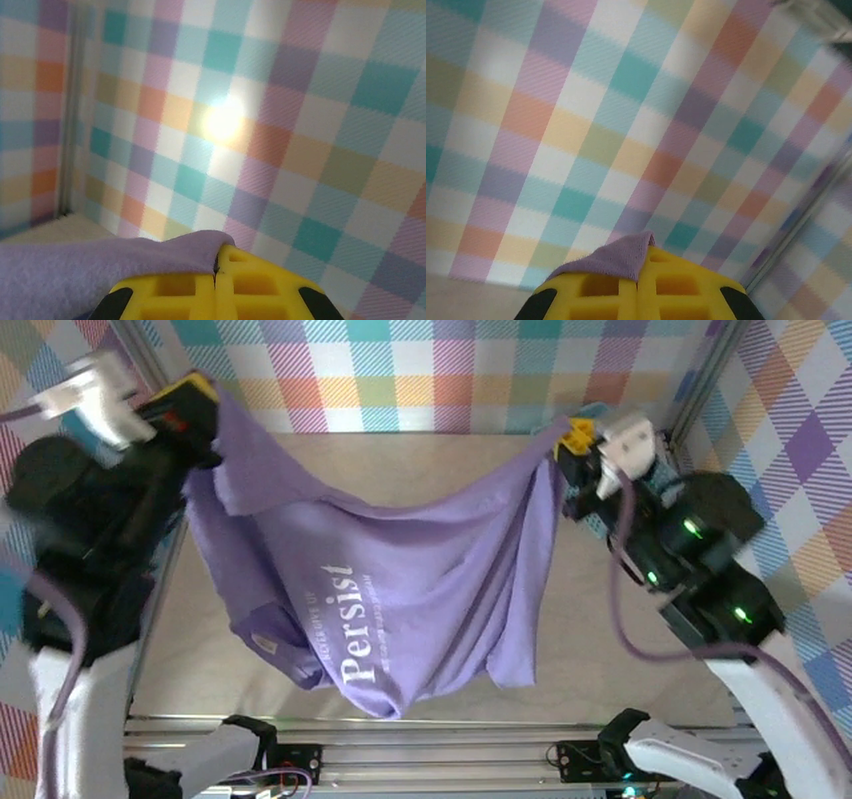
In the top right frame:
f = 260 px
- The spot at <728, 98> vs the t-shirt @ <615, 257>, which is nearer the lens?
- The t-shirt @ <615, 257>.
- Compared with the spot at <552, 182>, is the spot at <787, 244> closer to the camera? Return a boolean.
- False
- From where this photo was taken, how far away is the spot at <503, 106>? [m]
- Approx. 0.537 m.
- The spot at <803, 167> is how far from the t-shirt @ <615, 257>? [m]
- Approx. 0.898 m.
- How far back from the lens is the spot at <668, 78>? [m]
- Approx. 0.594 m.
- Can you tell how far the spot at <803, 167> is from the camera? [m]
- Approx. 0.804 m.
- How far is the spot at <782, 29> from where the picture was taken? [m]
- Approx. 0.610 m.
- Tell me the distance between the spot at <787, 244> and the spot at <782, 29>. [m]
- Approx. 0.689 m.
